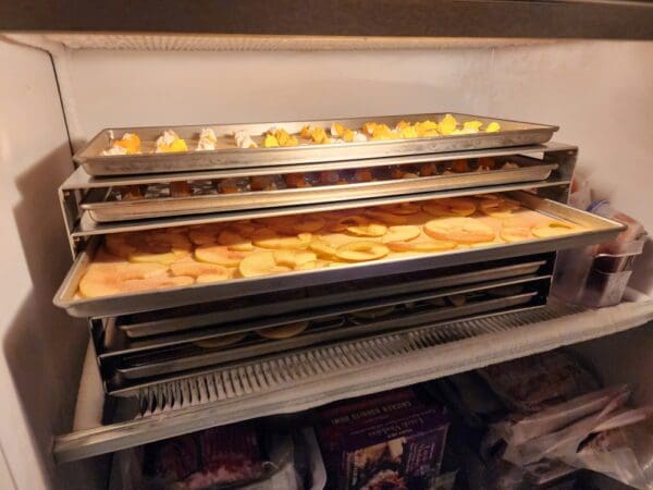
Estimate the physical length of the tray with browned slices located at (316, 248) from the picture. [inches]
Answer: Roughly 17.5 inches
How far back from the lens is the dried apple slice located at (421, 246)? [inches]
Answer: Roughly 17.3 inches
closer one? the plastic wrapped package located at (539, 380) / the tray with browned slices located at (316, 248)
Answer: The tray with browned slices
